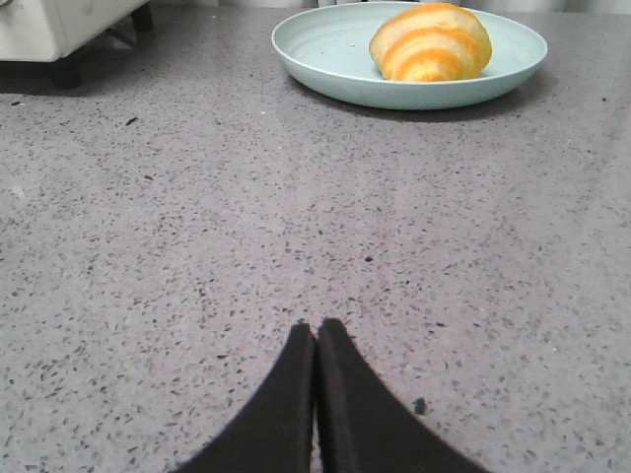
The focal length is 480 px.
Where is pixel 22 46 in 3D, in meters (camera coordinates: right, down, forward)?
(-0.188, -0.113, 0.307)

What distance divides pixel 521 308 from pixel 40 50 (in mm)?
315

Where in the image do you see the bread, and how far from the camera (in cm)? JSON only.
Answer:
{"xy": [431, 40], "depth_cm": 31.2}

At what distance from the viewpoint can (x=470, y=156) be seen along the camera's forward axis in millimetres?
273

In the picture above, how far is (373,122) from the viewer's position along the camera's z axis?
12.11 inches

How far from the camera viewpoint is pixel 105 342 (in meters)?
0.17

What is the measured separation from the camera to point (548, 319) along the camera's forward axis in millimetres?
178

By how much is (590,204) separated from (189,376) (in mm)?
200

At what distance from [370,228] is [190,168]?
0.11 m

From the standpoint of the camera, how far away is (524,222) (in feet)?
0.74

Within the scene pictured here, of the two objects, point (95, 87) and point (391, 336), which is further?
point (95, 87)

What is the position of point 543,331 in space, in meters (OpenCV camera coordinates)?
(0.080, 0.038, 0.174)

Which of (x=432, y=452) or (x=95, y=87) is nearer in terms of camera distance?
(x=432, y=452)

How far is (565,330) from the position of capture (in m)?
0.17

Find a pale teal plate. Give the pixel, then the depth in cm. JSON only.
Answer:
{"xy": [325, 44], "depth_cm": 41.6}

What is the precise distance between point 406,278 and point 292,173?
0.09 m

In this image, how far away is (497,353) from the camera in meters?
0.17

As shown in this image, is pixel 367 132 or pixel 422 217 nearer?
pixel 422 217

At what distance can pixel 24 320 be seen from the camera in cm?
17.6
